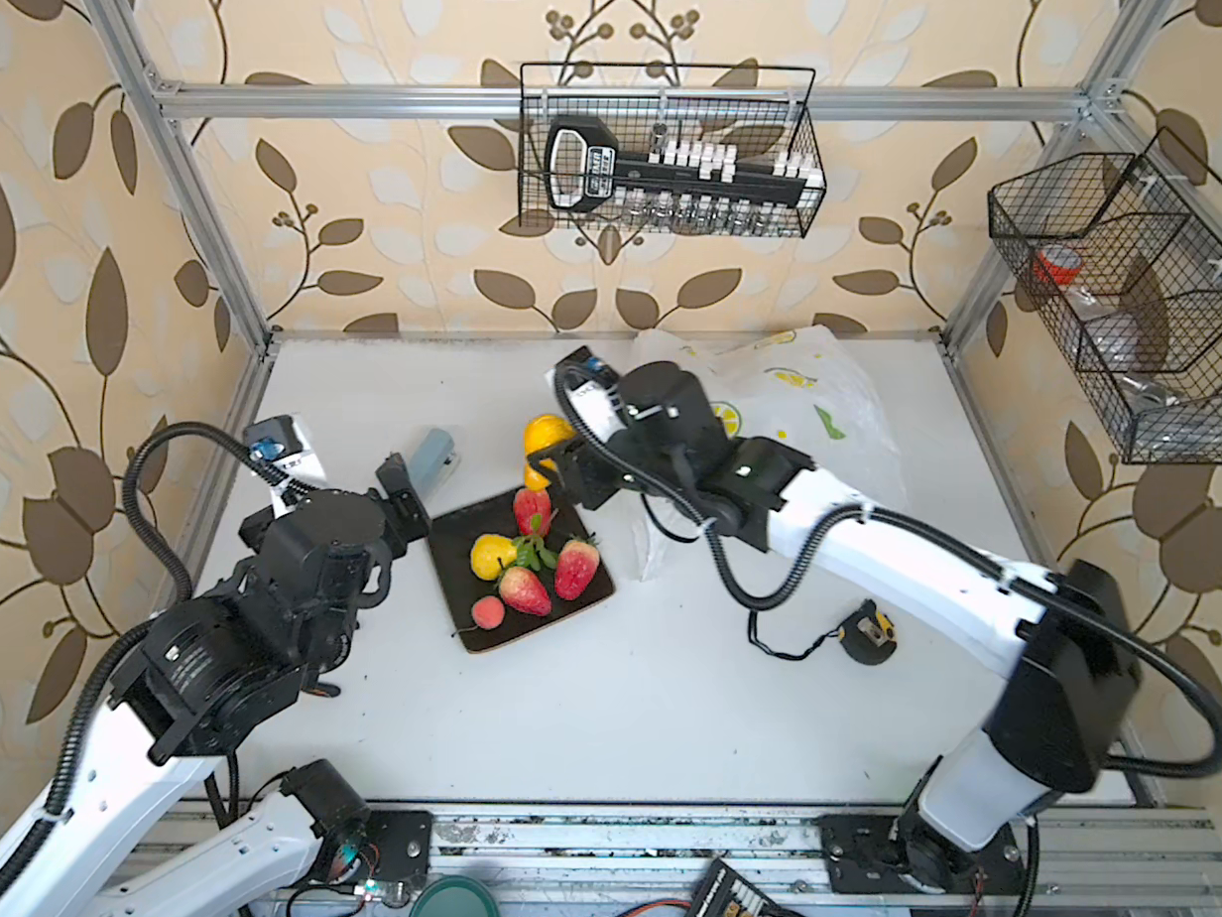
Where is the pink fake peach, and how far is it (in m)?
(489, 611), 0.886 m
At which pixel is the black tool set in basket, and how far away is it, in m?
(585, 171), 0.861 m
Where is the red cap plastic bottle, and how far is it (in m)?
(1103, 326), 0.713 m
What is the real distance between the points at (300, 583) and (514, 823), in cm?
49.7
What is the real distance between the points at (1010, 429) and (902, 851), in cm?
69.7
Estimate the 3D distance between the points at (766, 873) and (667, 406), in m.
0.519
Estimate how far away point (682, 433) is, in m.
0.584
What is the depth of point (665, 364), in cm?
63.4
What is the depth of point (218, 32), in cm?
88.7
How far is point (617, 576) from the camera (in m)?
0.944
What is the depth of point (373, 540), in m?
0.455
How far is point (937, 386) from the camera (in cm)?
117.7
